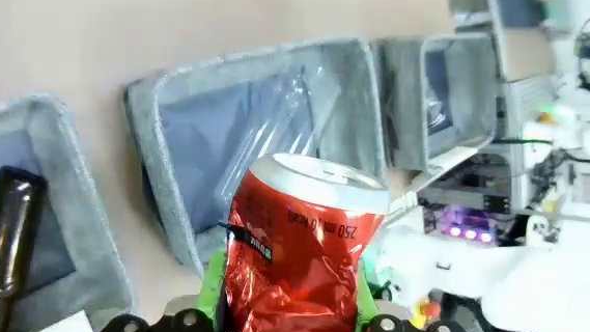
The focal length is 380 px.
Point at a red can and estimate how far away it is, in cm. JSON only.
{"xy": [300, 268], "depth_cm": 11.1}
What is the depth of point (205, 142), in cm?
43.0
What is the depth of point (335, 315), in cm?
11.2
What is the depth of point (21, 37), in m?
0.310
